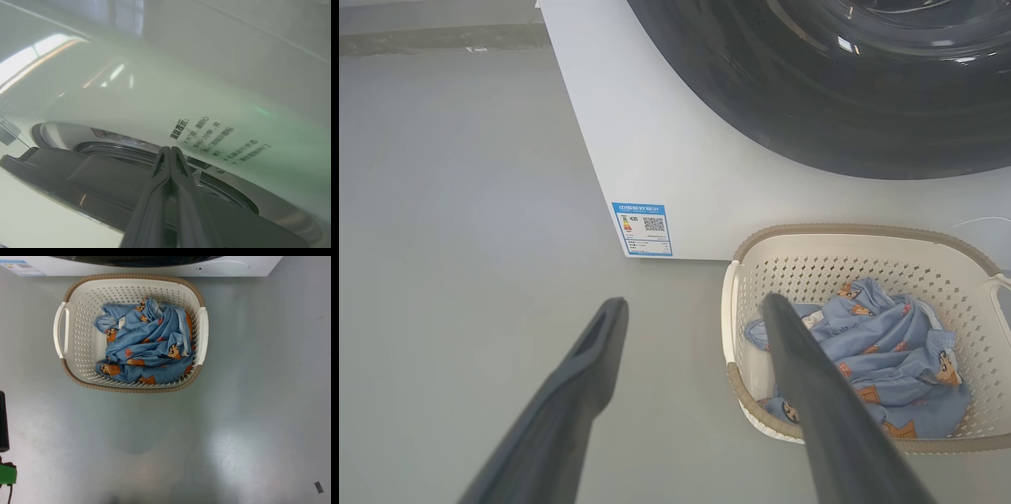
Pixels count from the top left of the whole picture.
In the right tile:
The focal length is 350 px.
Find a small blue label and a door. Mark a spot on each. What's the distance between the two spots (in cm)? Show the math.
Small blue label: at (642, 229), depth ≈ 47.2 cm
Door: at (888, 119), depth ≈ 28.0 cm
Difference across the image ≈ 24.6 cm
Depth difference = 47.2 - 28.0 = 19.2 cm
Total distance = √(difference across the image² + depth difference²) = √(24.6² + 19.2²) = 31.2 cm
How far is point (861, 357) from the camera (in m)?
0.367
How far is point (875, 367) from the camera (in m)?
0.365
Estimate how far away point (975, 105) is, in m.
0.266
